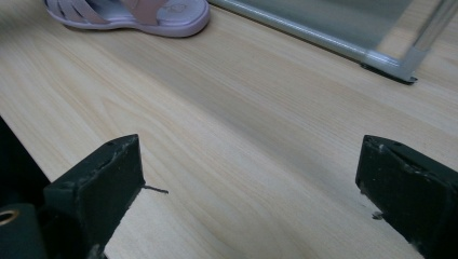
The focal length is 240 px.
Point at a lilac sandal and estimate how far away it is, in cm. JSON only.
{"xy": [172, 18], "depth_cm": 21.9}
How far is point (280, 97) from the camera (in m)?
0.177
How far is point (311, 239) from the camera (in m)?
0.125
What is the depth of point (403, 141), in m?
0.150
